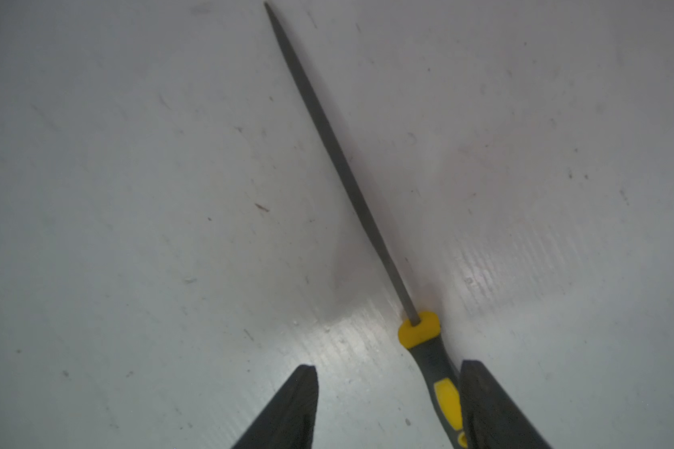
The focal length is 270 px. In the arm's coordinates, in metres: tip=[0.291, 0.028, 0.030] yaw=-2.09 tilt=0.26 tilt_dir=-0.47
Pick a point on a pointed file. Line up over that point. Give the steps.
Pointed file: at (342, 166)
Spot straight below the gripper: (361, 338)
Gap right in the picture ≈ -0.008 m
Gap up in the picture ≈ 0.064 m
Picture right, in the arm's axes = (cos(yaw), sin(yaw)) = (cos(-2.09), sin(-2.09)) = (-0.496, -0.868)
Picture up, in the arm's axes = (-sin(yaw), cos(yaw)) = (0.868, -0.496)
Move = gap right × picture right + gap up × picture up = -0.008 × (-0.496, -0.868) + 0.064 × (0.868, -0.496) = (0.060, -0.025) m
New position = tip + move = (0.291, 0.028) + (0.060, -0.025) = (0.351, 0.003) m
Distance to move = √(0.060² + (-0.025)²) = 0.065 m
Already lined up (within 0.02 m)? 0.065 ≥ 0.02, so no
